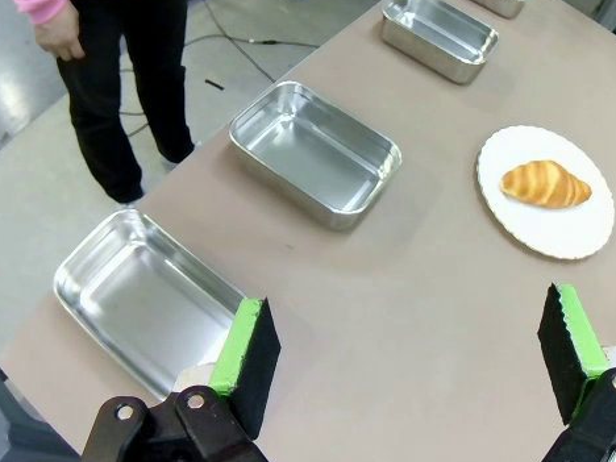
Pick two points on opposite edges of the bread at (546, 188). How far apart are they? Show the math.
True size ≈ 6.6 cm
Endpoints: (546, 159), (546, 207)
Apparent size = 207 - 159 = 48 px
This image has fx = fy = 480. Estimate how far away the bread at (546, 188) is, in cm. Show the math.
Depth = focal length · true size / apparent size = 480 · 6.6 / 48 = 66.0 cm
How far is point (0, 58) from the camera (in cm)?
159.0
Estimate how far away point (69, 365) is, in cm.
37.8
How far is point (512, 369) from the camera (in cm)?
49.5
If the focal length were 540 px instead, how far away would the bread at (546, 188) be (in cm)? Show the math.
Depth = focal length · true size / apparent size = 540 · 6.6 / 48 = 74.2 cm
